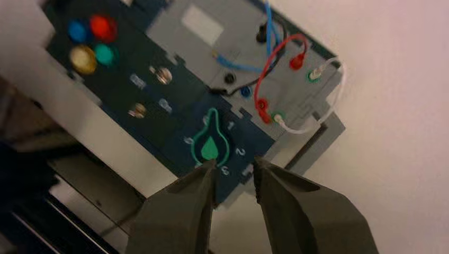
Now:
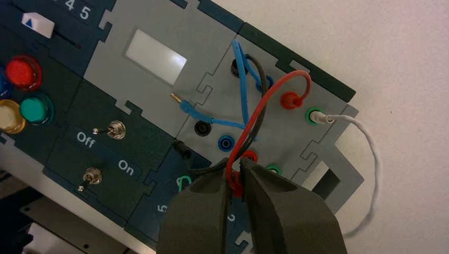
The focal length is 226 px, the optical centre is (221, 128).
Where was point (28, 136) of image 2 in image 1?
[94, 76]
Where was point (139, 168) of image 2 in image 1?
[176, 107]
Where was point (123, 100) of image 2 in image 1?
[173, 54]
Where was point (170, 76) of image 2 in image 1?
[211, 40]
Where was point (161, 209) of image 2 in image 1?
[187, 140]
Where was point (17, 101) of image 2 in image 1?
[93, 48]
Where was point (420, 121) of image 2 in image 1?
[397, 106]
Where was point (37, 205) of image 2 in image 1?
[62, 162]
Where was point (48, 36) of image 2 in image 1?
[129, 4]
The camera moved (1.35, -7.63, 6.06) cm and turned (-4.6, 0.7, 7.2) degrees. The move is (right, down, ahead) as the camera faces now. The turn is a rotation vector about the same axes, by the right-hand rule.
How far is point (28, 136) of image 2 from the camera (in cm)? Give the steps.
In image 1: (94, 76)
Lens distortion: small
Without the rotation = (94, 76) rotated by (4.6, -0.7, -7.2) degrees = (81, 73)
Disparity in y = 73 - 136 = -63 px
Pixels from centre = 73 - 128 = -55 px
Depth = (focal length * move down - pixels from centre * move ahead) / disparity = (226 * (-7.63) - (-55) * 6.06) / (-63) = (-1724.38 - (-333.3)) / (-63) = -1391.08 / (-63) = 22.1 cm
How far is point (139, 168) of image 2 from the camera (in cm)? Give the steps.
In image 1: (176, 107)
Lens distortion: small
Without the rotation = (176, 107) rotated by (4.6, -0.7, -7.2) degrees = (169, 95)
Disparity in y = 95 - 168 = -73 px
Pixels from centre = 95 - 128 = -33 px
Depth = (focal length * move down - pixels from centre * move ahead) / disparity = (226 * (-7.63) - (-33) * 6.06) / (-73) = (-1724.38 - (-199.98)) / (-73) = -1524.4 / (-73) = 20.9 cm
